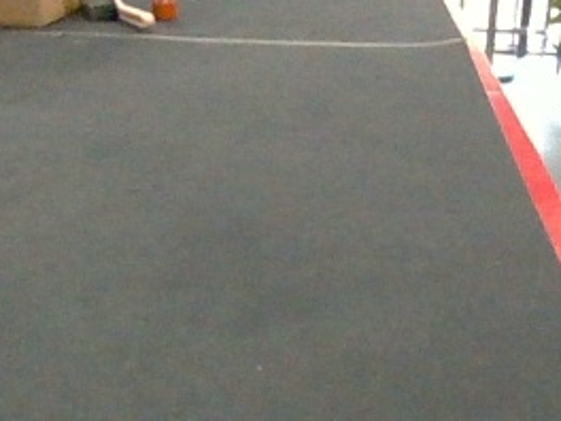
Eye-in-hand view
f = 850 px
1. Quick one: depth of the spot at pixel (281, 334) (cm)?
56.7
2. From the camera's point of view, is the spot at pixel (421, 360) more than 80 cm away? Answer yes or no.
No
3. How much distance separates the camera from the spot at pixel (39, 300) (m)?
0.620
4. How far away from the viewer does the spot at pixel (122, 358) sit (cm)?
54.2
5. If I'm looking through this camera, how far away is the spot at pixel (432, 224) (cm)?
75.0
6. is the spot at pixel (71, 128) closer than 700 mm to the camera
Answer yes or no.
No
